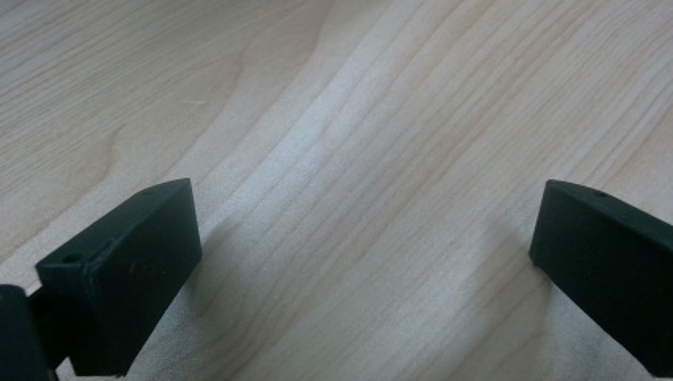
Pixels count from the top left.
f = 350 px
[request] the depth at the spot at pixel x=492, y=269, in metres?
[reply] About 0.105 m.
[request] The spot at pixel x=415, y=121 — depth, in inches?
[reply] About 5.0 in.
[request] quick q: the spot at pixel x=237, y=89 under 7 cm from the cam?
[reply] Nope.
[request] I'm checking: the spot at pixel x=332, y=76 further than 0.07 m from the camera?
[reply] Yep.
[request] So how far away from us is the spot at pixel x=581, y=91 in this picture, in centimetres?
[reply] About 13.4 cm.
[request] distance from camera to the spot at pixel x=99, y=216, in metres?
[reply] About 0.110 m.
